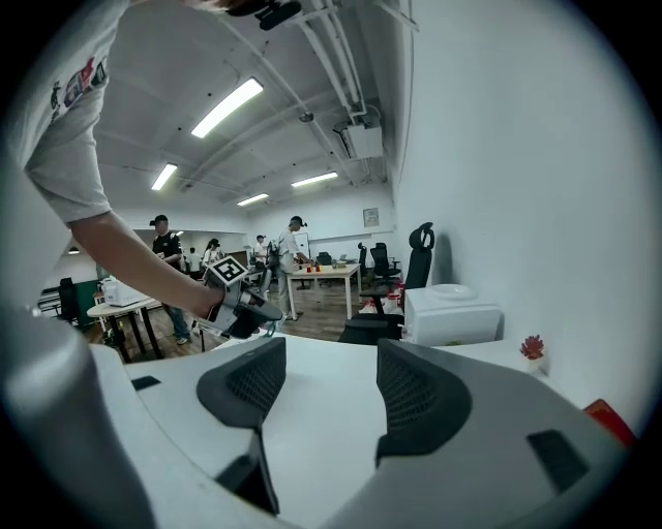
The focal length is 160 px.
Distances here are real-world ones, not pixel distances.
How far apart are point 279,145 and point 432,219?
11.693 ft

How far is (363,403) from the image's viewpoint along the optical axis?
23.0cm

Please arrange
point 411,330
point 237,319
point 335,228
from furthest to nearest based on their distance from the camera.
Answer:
point 335,228 → point 411,330 → point 237,319

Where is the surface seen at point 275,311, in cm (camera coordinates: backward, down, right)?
(-35.0, 11.6, -12.3)

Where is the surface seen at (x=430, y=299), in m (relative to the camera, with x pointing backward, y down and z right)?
(-0.486, 0.130, 0.364)

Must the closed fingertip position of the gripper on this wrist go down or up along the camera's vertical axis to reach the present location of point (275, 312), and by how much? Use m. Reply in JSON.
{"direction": "down", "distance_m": 0.065}

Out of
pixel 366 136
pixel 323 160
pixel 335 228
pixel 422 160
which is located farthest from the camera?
pixel 335 228

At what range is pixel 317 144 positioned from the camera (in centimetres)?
308.4

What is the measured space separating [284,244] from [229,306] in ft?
8.137

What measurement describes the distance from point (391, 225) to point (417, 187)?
3369 millimetres

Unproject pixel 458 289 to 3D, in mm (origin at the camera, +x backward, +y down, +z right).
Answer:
(-492, 105, 502)

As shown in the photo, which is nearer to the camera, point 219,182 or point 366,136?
point 366,136

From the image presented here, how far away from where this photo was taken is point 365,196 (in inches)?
183.58

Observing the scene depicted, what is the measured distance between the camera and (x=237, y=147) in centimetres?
265.3

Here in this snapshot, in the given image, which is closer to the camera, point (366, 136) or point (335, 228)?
point (366, 136)

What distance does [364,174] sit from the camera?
413.5cm

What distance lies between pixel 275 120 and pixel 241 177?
97.63 inches

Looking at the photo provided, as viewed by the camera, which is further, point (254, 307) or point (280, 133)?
point (280, 133)

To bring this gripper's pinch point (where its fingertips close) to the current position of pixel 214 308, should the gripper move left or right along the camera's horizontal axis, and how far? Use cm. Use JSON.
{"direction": "left", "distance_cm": 21.5}

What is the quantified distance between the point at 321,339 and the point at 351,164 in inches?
160.12

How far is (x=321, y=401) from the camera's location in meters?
0.245

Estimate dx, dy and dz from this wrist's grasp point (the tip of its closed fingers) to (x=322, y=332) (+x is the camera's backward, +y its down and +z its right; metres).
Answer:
(-1.931, 0.907, -0.069)

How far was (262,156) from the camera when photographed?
328.0 centimetres

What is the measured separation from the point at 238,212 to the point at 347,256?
4704mm

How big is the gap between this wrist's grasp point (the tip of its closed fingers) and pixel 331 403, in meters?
0.253

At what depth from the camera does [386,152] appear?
3044 mm

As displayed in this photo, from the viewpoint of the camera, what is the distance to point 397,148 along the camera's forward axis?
1.956m
